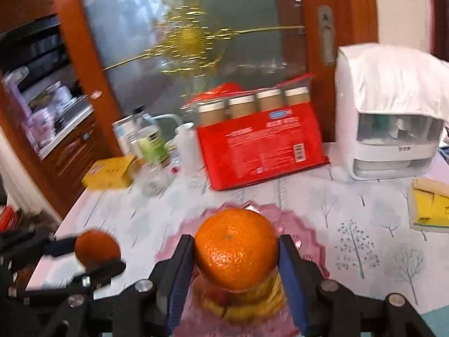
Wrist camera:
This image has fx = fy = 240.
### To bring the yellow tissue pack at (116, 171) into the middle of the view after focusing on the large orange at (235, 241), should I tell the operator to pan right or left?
Left

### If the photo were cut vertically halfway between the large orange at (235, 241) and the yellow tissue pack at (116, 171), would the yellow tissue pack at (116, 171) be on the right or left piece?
Left

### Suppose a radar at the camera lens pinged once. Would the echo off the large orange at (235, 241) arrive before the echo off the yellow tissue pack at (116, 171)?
Yes

